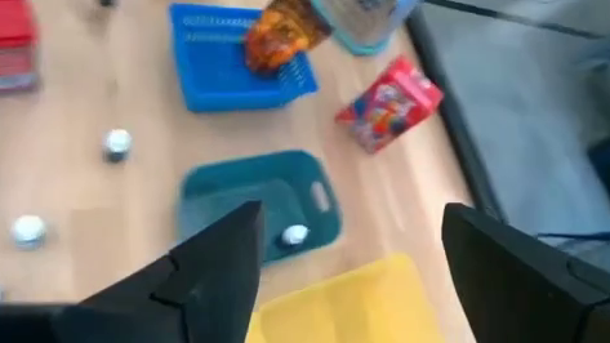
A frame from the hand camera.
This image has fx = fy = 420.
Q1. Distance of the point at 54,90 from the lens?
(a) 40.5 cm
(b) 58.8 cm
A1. a

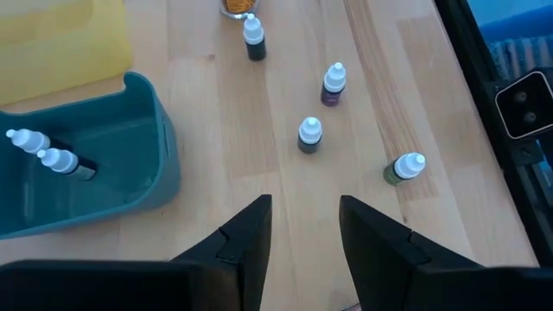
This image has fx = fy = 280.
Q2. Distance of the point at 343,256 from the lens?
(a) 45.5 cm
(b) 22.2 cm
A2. b

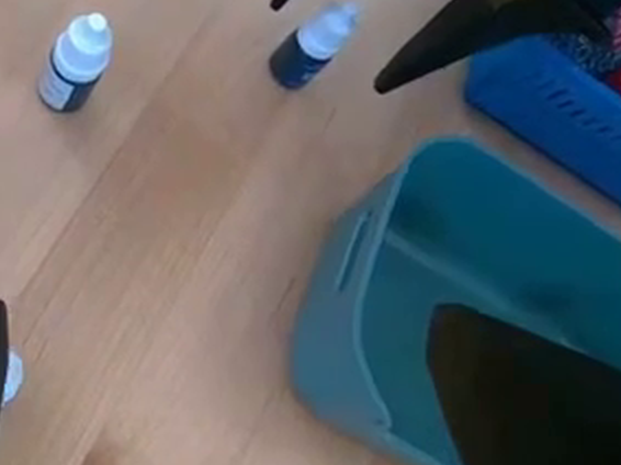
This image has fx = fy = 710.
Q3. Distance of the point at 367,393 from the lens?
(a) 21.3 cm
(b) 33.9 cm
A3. a

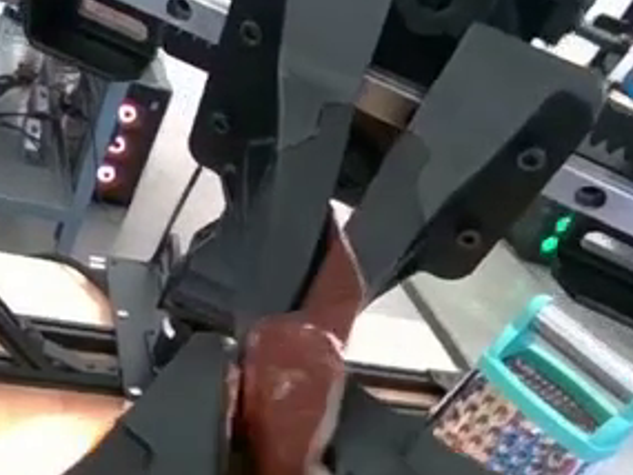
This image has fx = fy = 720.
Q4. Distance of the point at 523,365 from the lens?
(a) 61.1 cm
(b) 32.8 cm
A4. a

